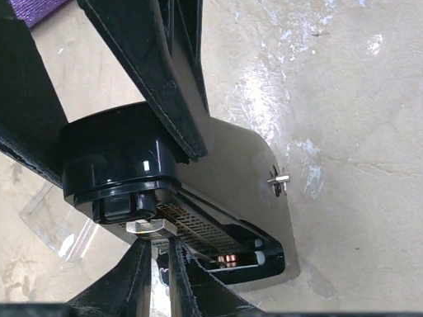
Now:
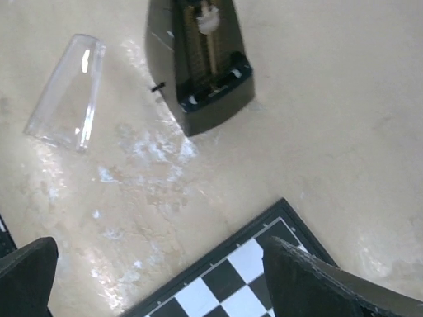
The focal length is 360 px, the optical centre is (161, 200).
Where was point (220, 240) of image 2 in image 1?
out of view
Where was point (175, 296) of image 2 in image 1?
out of view
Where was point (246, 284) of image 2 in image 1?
out of view
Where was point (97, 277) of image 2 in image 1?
out of view
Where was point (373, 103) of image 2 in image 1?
out of view
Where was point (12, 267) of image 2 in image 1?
on the gripper
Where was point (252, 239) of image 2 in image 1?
out of view
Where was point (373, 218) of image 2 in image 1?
out of view
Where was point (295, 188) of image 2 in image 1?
out of view
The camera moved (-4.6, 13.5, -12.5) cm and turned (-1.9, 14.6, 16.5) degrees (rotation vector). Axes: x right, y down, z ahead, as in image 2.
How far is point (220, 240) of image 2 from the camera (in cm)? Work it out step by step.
Same point in image 1: out of view, so can't triangulate
Depth ≈ 40.9 cm
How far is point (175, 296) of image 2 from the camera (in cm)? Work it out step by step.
Same point in image 1: out of view, so can't triangulate
Depth ≈ 39.3 cm
